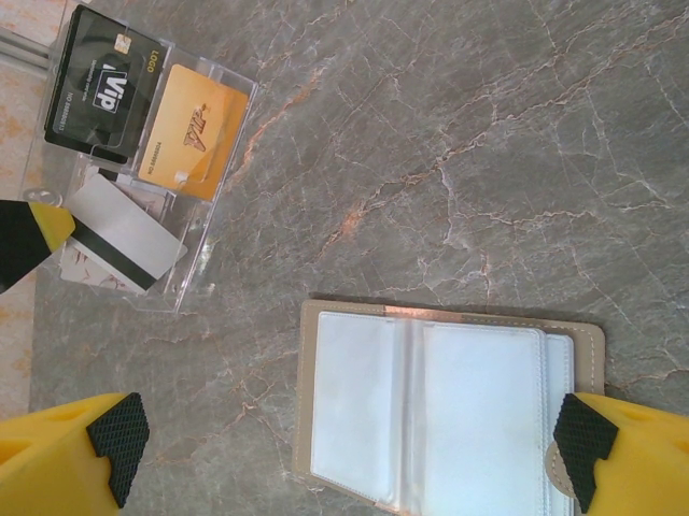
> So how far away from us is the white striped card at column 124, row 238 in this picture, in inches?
Roughly 12.7 in
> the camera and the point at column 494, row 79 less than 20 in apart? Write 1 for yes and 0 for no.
1
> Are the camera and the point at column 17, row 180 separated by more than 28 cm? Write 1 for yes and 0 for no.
1
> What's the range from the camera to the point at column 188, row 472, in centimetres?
Roughly 32.7 cm
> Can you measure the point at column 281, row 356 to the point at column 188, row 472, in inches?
Roughly 5.6 in
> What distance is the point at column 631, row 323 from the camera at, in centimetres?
Roughly 16.1 cm
